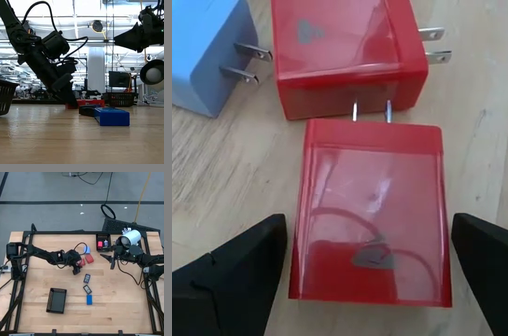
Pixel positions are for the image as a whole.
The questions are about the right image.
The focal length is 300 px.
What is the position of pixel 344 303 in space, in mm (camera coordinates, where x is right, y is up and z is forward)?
(1, -45, 99)

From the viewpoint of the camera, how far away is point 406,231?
0.286 feet

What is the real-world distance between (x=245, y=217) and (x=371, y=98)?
2.42 inches

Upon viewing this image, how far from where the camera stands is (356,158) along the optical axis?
0.095 meters

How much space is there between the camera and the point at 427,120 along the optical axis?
0.120m

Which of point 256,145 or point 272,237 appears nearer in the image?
point 272,237

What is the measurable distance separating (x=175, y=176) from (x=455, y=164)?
10.3cm

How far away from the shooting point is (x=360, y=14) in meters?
0.108

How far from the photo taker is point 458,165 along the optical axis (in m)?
0.114

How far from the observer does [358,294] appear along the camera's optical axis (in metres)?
0.082

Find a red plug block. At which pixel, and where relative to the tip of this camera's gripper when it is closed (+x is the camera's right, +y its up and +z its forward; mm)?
[372,220], offset (-1, 5, -21)

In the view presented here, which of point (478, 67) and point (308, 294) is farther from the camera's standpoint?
point (478, 67)

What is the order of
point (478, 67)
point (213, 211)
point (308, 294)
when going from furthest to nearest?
point (478, 67) → point (213, 211) → point (308, 294)

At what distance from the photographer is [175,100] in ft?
0.372

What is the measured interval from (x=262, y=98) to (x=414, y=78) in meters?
0.059

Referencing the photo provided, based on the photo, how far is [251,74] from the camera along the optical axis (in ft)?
0.387

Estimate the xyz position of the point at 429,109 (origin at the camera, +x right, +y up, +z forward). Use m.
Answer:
(0.036, 0.024, 0.122)
